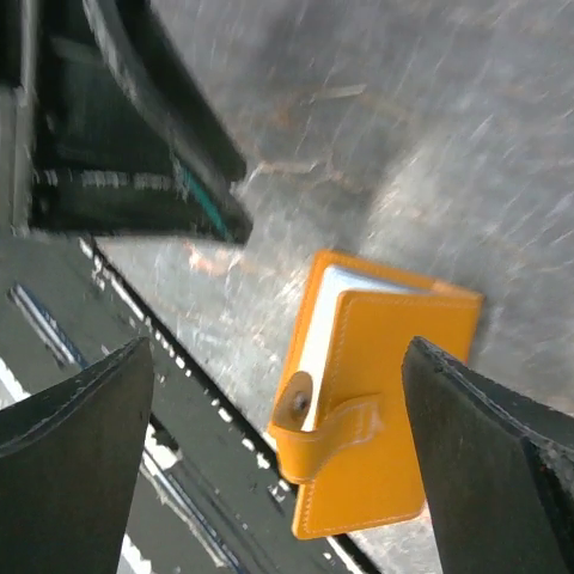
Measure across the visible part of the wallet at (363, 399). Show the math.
True size ≈ 12.2 cm
Edges: (324, 536), (401, 270)
Apparent size = √((401 − 324)² + (536 − 270)²) = 277 px
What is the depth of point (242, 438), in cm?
28.9
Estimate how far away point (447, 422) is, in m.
0.11
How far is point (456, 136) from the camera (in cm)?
23.2
